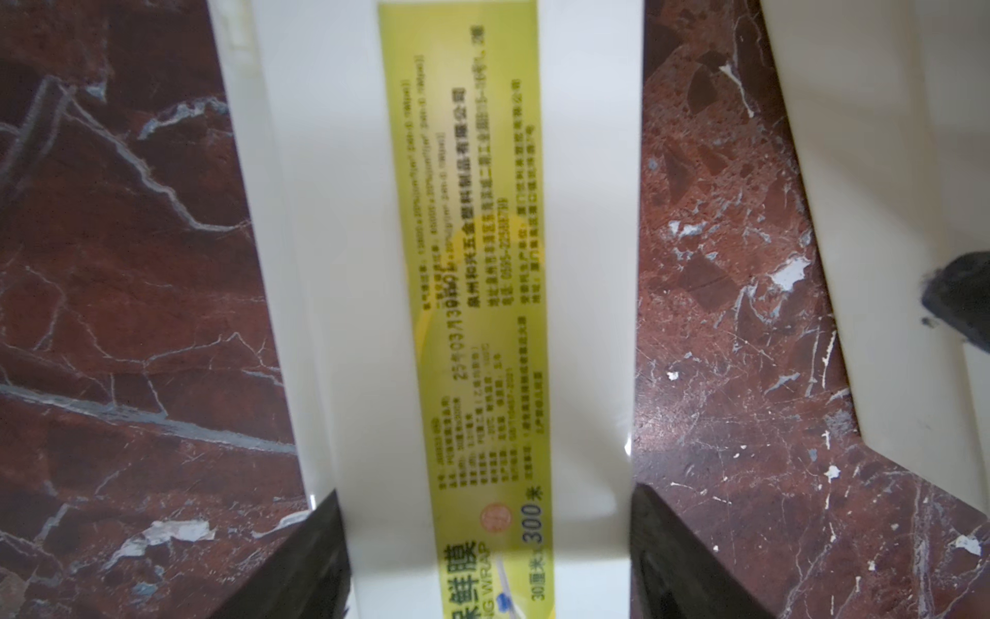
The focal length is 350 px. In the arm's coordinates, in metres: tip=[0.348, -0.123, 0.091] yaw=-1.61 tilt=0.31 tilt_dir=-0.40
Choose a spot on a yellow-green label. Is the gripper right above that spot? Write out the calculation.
Yellow-green label: at (462, 56)
Where the gripper would land: (493, 503)
Offset right in the image ≈ -0.006 m
Offset up in the image ≈ 0.098 m
Image right, in the arm's axes = (cos(yaw), sin(yaw)) = (cos(-1.61), sin(-1.61)) = (-0.039, -0.999)
Image up, in the arm's axes = (-sin(yaw), cos(yaw)) = (0.999, -0.039)
Move = offset right × image right + offset up × image up = -0.006 × (-0.039, -0.999) + 0.098 × (0.999, -0.039) = (0.098, 0.002) m
Goal = tip + move = (0.348, -0.123) + (0.098, 0.002) = (0.446, -0.121) m
Distance to move = √(0.098² + 0.002²) = 0.098 m
Lined up (within 0.02 m)? 0.098 ≥ 0.02, so no
